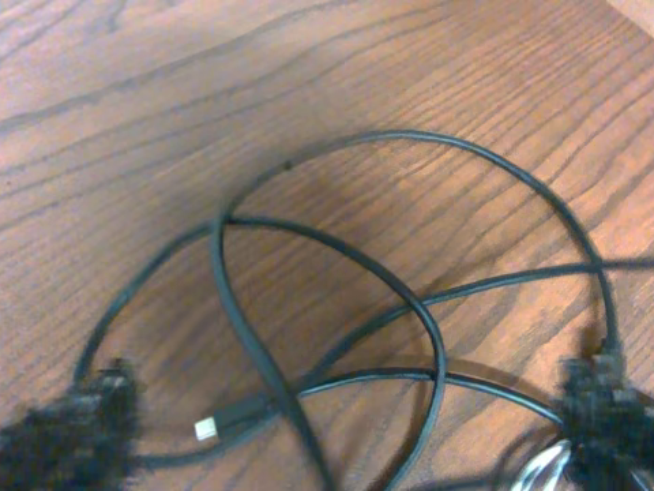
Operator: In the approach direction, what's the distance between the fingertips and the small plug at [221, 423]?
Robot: Around 5.6 centimeters forward.
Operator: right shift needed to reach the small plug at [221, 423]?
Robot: no
